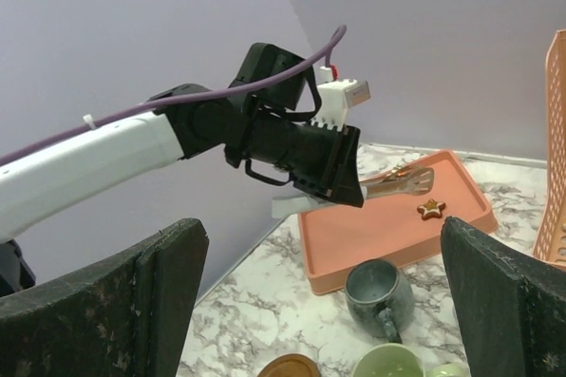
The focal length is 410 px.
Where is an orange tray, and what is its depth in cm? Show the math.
Pixel: (351, 235)
Edge pixels: (304, 256), (478, 186)
Apparent size = √((478 − 304)² + (256 − 186)²) = 188 px
True size ≈ 34.1 cm
Distance from the camera = focal length × true size / apparent size = 410 × 34.1 / 188 = 74.4 cm
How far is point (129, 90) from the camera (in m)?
0.71
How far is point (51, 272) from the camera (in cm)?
66.5
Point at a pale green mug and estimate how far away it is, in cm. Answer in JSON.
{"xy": [390, 375], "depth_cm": 50.4}
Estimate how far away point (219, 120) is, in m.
0.41
